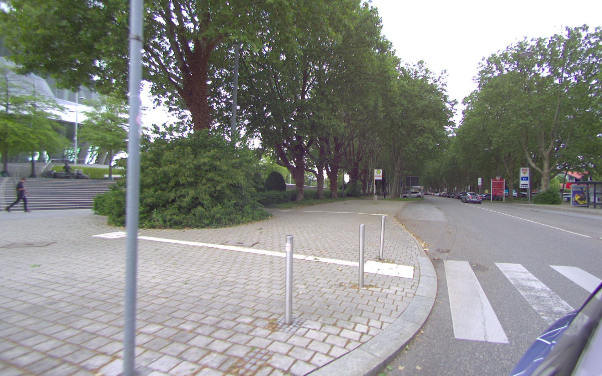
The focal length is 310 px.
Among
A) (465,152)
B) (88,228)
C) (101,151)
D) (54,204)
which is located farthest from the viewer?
(465,152)

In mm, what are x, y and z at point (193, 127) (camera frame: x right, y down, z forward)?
(-4860, -2580, 14636)

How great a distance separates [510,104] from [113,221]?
1773 inches

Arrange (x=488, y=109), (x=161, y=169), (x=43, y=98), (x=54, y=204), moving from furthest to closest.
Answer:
(x=488, y=109) → (x=43, y=98) → (x=54, y=204) → (x=161, y=169)

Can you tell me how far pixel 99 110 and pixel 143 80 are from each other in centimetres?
4475

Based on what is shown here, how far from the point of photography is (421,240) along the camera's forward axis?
917cm

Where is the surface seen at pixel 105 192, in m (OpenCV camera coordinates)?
(-8.21, 0.34, 13.36)

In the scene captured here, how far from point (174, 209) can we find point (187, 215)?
1845 mm

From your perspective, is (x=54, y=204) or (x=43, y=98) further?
(x=43, y=98)

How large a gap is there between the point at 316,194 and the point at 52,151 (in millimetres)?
30504

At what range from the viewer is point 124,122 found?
113 feet

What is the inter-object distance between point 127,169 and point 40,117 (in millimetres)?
33028

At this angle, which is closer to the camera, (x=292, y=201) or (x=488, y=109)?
(x=292, y=201)

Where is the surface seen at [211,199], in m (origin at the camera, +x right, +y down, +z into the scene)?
(-3.16, 0.55, 11.51)

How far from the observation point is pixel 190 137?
12.6 m

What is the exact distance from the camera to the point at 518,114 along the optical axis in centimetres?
4242

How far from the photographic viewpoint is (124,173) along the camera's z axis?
1127cm

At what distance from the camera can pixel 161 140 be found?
13516 millimetres

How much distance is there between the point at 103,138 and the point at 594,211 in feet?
147

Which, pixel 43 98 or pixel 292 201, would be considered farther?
pixel 43 98

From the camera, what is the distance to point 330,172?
41172 millimetres

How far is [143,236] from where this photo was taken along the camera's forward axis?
8.33m

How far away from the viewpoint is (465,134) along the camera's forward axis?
65.8m
